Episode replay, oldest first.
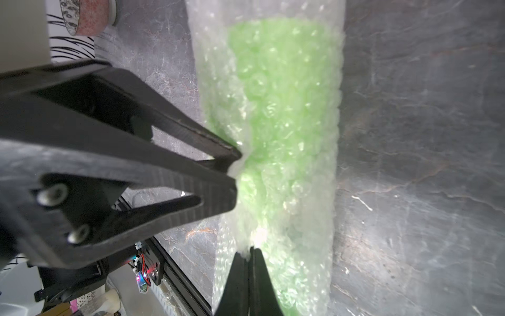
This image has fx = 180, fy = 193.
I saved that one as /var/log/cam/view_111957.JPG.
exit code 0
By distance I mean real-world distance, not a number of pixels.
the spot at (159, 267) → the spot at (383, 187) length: 383 mm
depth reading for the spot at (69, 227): 74 mm
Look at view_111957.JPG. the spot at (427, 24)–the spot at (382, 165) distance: 80 mm
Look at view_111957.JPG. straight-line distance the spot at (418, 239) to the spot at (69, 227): 196 mm
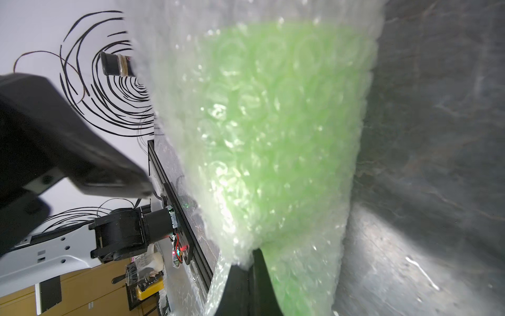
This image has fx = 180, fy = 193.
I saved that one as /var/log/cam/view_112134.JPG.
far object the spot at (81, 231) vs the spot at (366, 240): the spot at (81, 231)
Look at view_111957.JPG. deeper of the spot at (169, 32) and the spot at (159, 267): the spot at (159, 267)
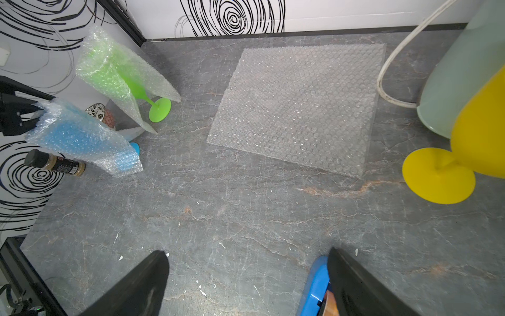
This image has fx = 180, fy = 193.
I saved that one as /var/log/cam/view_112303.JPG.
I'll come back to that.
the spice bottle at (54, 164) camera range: 452 mm
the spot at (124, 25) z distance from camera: 635 mm
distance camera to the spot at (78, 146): 345 mm
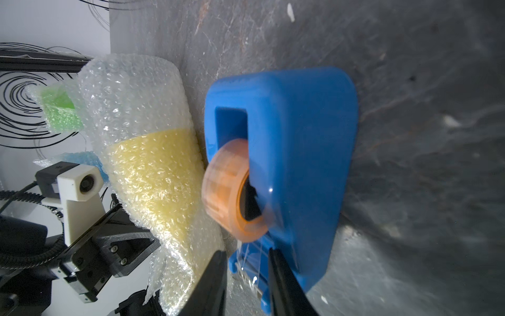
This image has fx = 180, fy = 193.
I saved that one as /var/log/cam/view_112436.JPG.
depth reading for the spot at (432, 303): 73 mm
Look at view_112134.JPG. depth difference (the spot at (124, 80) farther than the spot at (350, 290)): 378 mm
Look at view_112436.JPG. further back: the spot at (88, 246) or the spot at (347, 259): the spot at (88, 246)
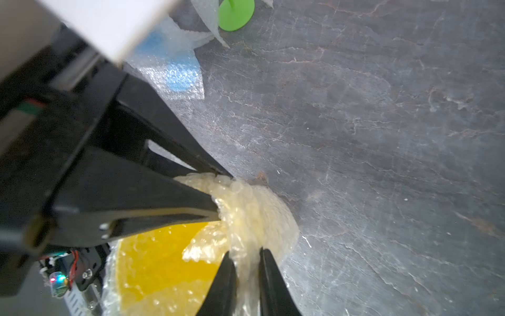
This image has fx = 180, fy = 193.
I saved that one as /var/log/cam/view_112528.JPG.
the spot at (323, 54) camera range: 264 mm
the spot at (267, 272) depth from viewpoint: 74 mm
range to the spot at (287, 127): 263 mm
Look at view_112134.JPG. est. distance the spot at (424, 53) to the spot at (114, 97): 639 mm
